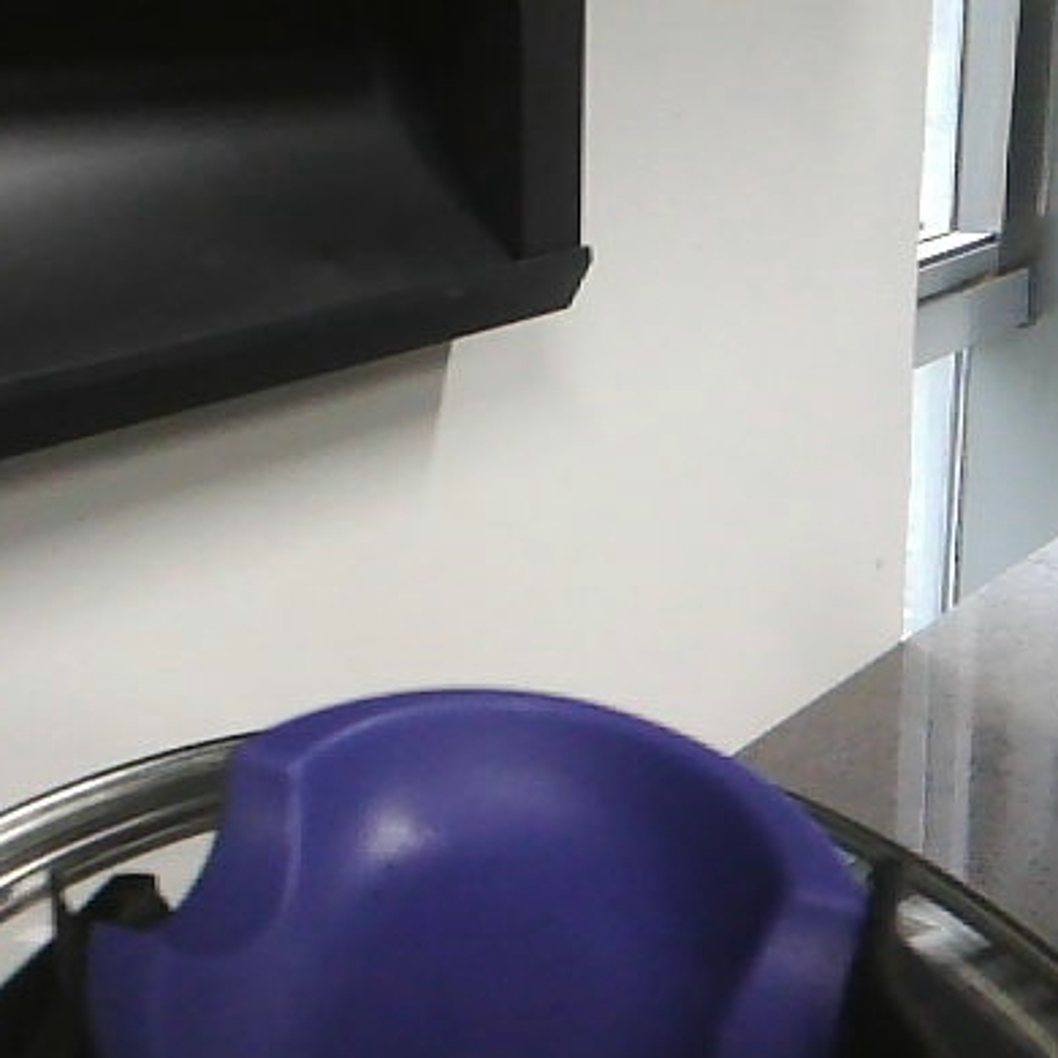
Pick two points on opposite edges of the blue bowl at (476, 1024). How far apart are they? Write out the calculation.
Real span ≈ 5.5 cm
Edge pixels: (90, 996), (842, 996)
Apparent span = 842 - 90 = 752 px
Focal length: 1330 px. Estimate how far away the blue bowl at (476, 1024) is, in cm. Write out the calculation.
Depth = focal length · real span / apparent span = 1330 · 5.5 / 752 = 9.7 cm
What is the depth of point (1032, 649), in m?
0.889
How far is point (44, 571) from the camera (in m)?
0.460
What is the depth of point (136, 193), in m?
0.409
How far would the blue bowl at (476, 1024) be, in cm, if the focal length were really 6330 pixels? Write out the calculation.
Depth = focal length · real span / apparent span = 6330 · 5.5 / 752 = 46.3 cm
